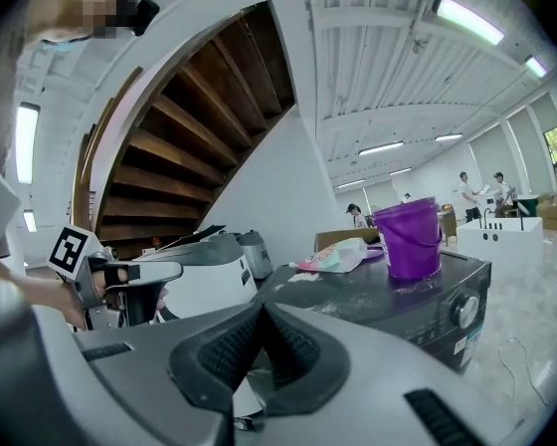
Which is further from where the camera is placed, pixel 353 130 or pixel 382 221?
pixel 353 130

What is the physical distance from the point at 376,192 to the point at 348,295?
438.3 centimetres

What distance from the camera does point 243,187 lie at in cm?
170.1

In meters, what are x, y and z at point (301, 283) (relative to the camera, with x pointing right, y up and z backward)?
(0.074, -0.187, -0.448)

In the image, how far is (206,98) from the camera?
0.870m

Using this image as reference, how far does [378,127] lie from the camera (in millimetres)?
2316

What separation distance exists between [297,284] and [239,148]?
1644 millimetres

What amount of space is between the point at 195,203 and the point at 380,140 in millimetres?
3733

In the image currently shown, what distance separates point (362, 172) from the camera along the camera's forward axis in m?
3.722

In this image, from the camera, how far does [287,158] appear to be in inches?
65.18

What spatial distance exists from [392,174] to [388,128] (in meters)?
1.755

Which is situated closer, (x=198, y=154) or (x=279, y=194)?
(x=198, y=154)

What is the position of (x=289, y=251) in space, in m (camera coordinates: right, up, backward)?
(0.128, -0.312, -1.644)

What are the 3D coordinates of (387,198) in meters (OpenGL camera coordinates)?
(3.007, 0.701, -3.716)

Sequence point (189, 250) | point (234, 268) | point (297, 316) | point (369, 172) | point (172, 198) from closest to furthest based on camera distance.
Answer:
point (297, 316)
point (189, 250)
point (234, 268)
point (172, 198)
point (369, 172)

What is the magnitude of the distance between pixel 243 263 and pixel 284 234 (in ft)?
3.143

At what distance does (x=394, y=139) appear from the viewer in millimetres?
2768

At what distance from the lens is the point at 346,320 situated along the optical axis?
0.705ft

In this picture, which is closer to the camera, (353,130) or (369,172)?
(353,130)

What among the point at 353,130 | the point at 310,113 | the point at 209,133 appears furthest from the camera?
the point at 353,130

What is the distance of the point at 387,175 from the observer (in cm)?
368.6

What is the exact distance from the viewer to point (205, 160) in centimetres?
139.4

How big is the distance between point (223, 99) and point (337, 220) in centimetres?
162.3
